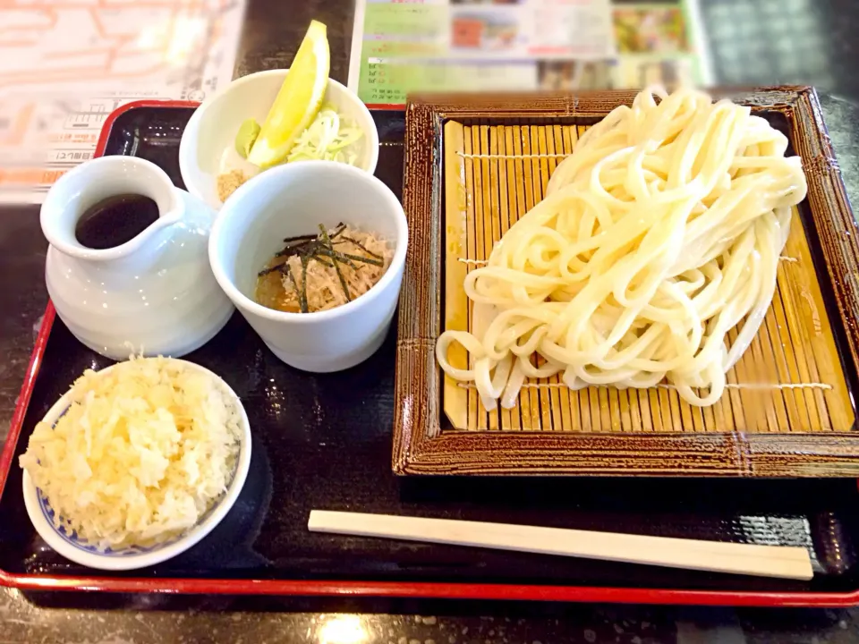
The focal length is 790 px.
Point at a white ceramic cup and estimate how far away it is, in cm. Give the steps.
Pixel: (298, 216)
Edge pixels: (284, 166), (341, 368)
Span in the image = √((341 - 284)² + (368 - 166)²) = 210 px
Actual span ≈ 8.8 cm
Distance from the camera = focal length · actual span / span in the image = 790 · 8.8 / 210 = 33.1 cm
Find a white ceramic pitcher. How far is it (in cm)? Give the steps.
Pixel: (136, 269)
Edge pixels: (77, 167), (184, 353)
Span in the image = √((184 - 77)² + (353 - 167)²) = 215 px
Actual span ≈ 8.9 cm
Distance from the camera = focal length · actual span / span in the image = 790 · 8.9 / 215 = 32.7 cm
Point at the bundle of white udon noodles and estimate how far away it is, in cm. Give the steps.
Pixel: (637, 256)
Edge pixels: (479, 390), (782, 135)
Span in the image = √((782 - 479)² + (390 - 135)²) = 396 px
Actual span ≈ 17.3 cm
Distance from the camera = focal length · actual span / span in the image = 790 · 17.3 / 396 = 34.5 cm
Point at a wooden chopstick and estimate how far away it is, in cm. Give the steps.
Pixel: (575, 542)
Edge pixels: (310, 521), (808, 563)
Span in the image = √((808 - 310)² + (563 - 521)²) = 500 px
Actual span ≈ 19.9 cm
Distance from the camera = focal length · actual span / span in the image = 790 · 19.9 / 500 = 31.4 cm
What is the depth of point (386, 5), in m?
0.536
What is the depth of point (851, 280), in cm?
35.1
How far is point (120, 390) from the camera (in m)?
0.315
